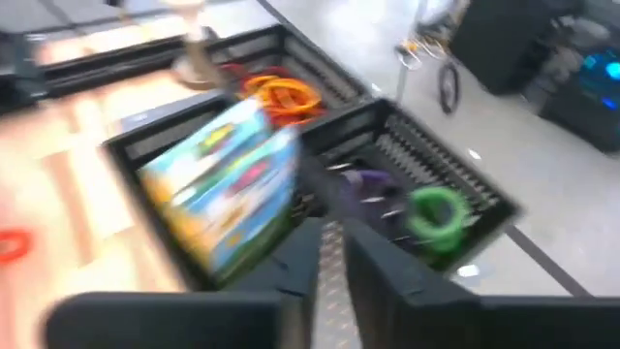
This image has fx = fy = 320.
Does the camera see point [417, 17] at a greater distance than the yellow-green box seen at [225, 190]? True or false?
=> true
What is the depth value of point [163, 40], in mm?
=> 618 millimetres
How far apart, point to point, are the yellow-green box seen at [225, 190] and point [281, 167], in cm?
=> 3.6 centimetres
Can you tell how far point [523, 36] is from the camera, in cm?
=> 174.6 centimetres
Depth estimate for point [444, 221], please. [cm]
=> 25.4 centimetres
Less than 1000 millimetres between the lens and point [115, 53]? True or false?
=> true
